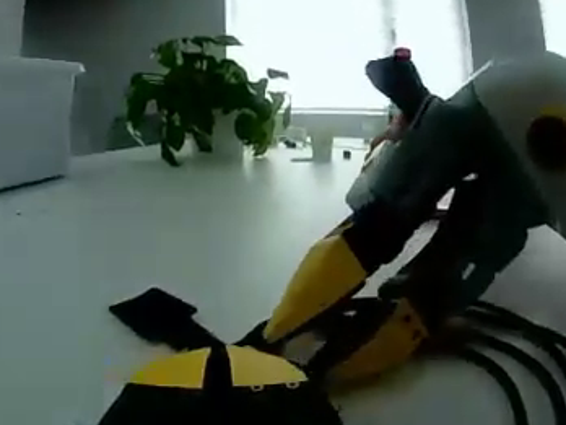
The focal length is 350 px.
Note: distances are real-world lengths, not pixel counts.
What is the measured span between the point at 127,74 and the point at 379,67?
3.08 meters

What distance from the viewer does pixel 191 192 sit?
1.591ft

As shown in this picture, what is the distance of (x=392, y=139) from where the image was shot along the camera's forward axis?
6.08 inches

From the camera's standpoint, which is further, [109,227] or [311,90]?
[311,90]

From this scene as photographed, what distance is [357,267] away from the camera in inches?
5.16

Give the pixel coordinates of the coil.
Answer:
[540,411]

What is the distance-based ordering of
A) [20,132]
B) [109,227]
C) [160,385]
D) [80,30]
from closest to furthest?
[160,385] < [109,227] < [20,132] < [80,30]

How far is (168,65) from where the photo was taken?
75.6cm

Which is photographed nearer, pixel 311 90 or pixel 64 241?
pixel 64 241

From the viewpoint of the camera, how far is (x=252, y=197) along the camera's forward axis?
46.4 cm

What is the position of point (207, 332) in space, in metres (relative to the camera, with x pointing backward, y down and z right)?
(-0.164, 0.062, -0.036)

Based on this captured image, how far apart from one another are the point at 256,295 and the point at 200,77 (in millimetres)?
687

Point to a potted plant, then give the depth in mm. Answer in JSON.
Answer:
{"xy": [200, 96], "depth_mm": 770}

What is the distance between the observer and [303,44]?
7.423 feet

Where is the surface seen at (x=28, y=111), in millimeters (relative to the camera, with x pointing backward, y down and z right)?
(-478, -179, -458)

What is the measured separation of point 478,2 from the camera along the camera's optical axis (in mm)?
1783

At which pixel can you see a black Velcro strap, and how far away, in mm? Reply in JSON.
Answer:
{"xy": [158, 316], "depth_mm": 173}

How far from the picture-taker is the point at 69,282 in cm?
20.1

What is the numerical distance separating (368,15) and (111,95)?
2.33 m

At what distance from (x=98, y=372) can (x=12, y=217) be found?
1.067ft
